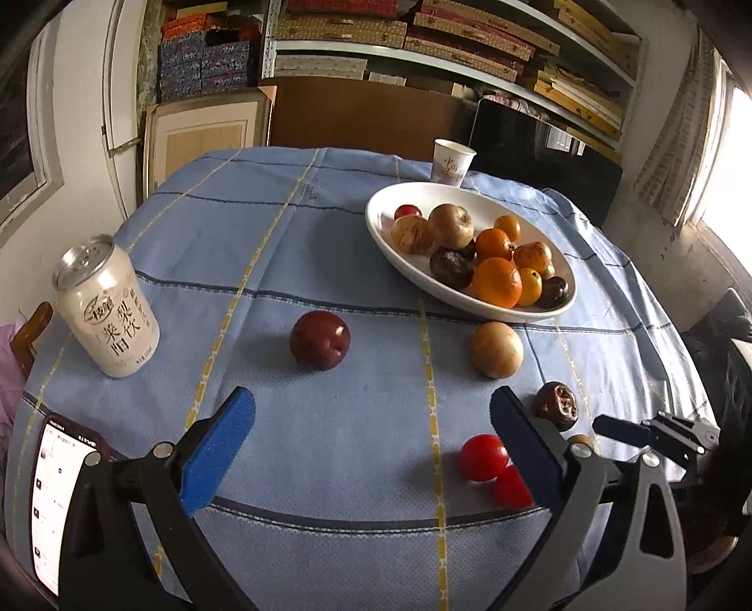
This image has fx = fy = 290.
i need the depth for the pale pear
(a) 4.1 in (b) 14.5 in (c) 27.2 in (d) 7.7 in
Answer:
d
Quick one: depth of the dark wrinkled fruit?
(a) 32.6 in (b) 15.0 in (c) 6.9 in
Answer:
c
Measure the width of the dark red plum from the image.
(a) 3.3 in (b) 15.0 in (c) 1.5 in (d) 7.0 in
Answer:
c
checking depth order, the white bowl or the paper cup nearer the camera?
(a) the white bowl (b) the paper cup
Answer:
a
